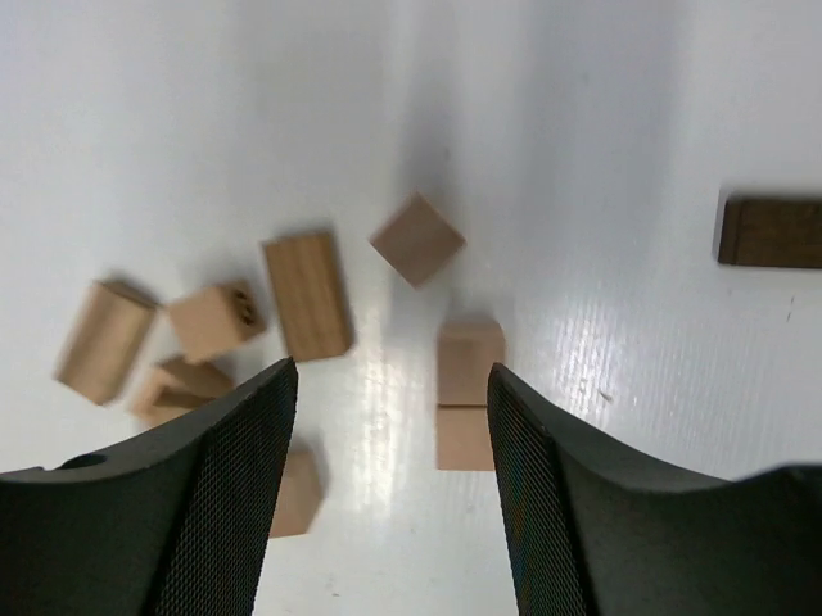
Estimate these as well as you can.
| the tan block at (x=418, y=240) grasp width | 29 mm |
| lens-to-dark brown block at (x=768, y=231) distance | 208 mm |
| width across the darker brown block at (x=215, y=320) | 37 mm |
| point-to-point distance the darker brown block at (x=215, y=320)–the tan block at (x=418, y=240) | 98 mm |
